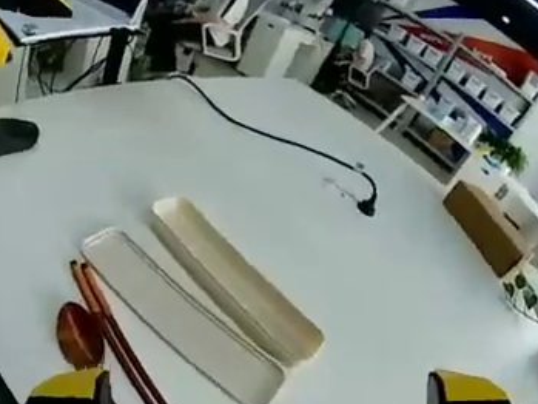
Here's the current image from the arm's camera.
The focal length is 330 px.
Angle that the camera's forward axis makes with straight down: 57°
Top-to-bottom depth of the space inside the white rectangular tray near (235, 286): 1.5 centimetres
